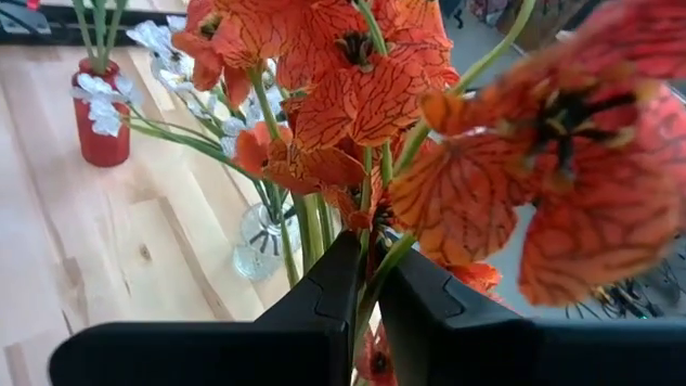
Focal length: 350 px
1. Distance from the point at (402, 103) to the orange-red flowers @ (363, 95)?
around 1.0 centimeters
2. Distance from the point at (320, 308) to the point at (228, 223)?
around 42.9 centimeters
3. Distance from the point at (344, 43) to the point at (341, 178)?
around 3.6 centimeters
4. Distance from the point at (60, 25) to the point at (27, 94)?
around 13.9 centimeters
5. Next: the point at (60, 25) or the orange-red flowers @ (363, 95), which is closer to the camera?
the orange-red flowers @ (363, 95)
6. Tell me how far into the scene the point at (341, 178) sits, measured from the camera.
around 9.7 centimeters
